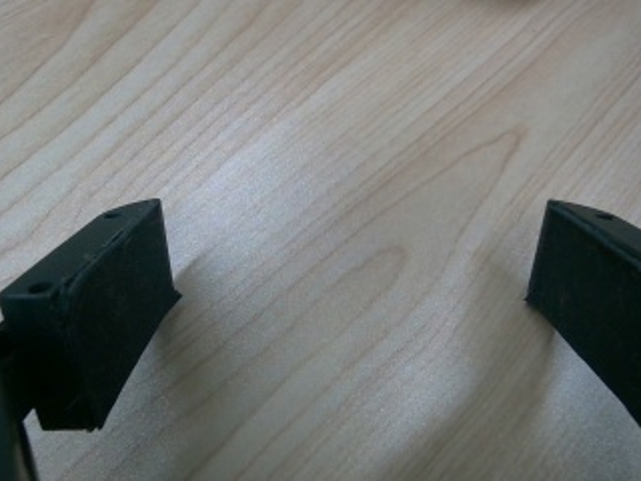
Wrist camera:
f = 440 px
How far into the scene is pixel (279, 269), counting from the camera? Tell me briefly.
The camera is separated from pixel (279, 269) by 10.2 centimetres.
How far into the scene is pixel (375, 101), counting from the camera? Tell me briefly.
The camera is separated from pixel (375, 101) by 12.2 centimetres.
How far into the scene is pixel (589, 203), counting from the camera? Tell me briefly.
The camera is separated from pixel (589, 203) by 10.9 centimetres.
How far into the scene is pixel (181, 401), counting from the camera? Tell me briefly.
The camera is separated from pixel (181, 401) by 9.0 centimetres.
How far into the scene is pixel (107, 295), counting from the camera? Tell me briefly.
The camera is separated from pixel (107, 295) by 6.8 centimetres.
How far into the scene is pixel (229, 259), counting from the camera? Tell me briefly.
The camera is separated from pixel (229, 259) by 10.3 centimetres.
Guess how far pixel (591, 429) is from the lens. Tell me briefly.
From the viewpoint of this photo, pixel (591, 429) is 8.8 centimetres away.
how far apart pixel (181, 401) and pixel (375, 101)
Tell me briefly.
A straight line from pixel (181, 401) to pixel (375, 101) would be 9.1 centimetres long.
